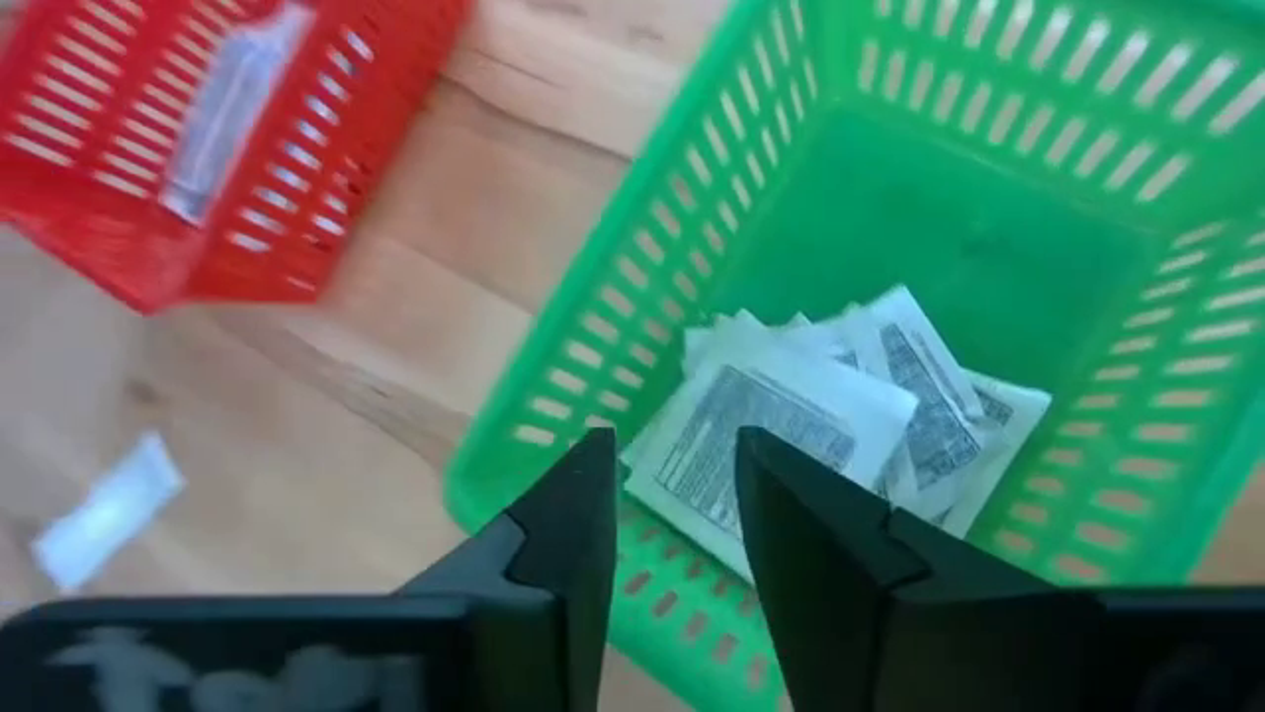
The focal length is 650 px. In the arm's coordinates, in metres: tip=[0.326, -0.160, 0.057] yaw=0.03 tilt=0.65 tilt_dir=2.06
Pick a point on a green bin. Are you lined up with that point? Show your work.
Green bin: pixel (995, 151)
Where the gripper would land if it went straight down: (738, 472)
Error right in the picture ≈ 0.065 m
Error up in the picture ≈ 0.078 m
Picture right, in the arm's axes = (cos(yaw), sin(yaw)) = (cos(0.03), sin(0.03)) = (1.000, 0.030)
Picture up, in the arm's axes = (-sin(yaw), cos(yaw)) = (-0.030, 1.000)
Move = error right × picture right + error up × picture up = 0.065 × (1.000, 0.030) + 0.078 × (-0.030, 1.000) = (0.063, 0.080) m
Goal = tip + move = (0.326, -0.160) + (0.063, 0.080) = (0.389, -0.080) m
Length of the move = √(0.063² + 0.080²) = 0.102 m
Lined up (within 0.02 m)? 0.102 ≥ 0.02, so no
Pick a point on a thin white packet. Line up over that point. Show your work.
Thin white packet: pixel (779, 388)
Where the gripper would land if it went straight down: (738, 472)
Error right in the picture ≈ 0.011 m
Error up in the picture ≈ 0.020 m
Picture right, in the arm's axes = (cos(yaw), sin(yaw)) = (cos(0.03), sin(0.03)) = (1.000, 0.030)
Picture up, in the arm's axes = (-sin(yaw), cos(yaw)) = (-0.030, 1.000)
Move = error right × picture right + error up × picture up = 0.011 × (1.000, 0.030) + 0.020 × (-0.030, 1.000) = (0.010, 0.020) m
Goal = tip + move = (0.326, -0.160) + (0.010, 0.020) = (0.336, -0.140) m
Length of the move = √(0.010² + 0.020²) = 0.022 m
Lined up already (within 0.02 m)? 0.022 ≥ 0.02, so no
